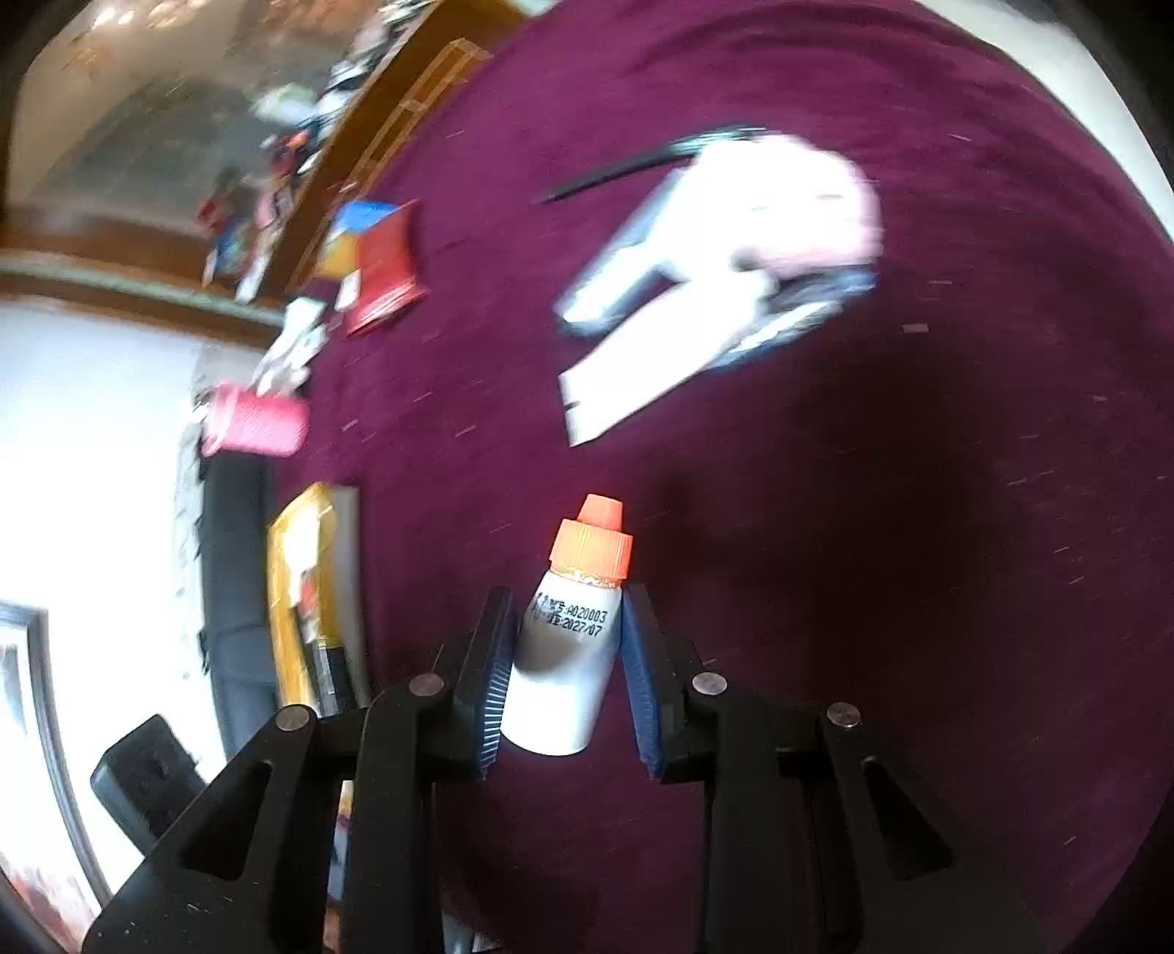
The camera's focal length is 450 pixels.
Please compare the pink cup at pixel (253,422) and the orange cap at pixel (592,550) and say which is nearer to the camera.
The closer one is the orange cap.
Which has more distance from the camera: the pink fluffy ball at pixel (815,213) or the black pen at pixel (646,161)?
The more distant is the black pen.
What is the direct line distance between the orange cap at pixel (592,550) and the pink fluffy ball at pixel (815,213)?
It comes to 12.4 centimetres.
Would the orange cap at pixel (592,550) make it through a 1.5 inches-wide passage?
yep
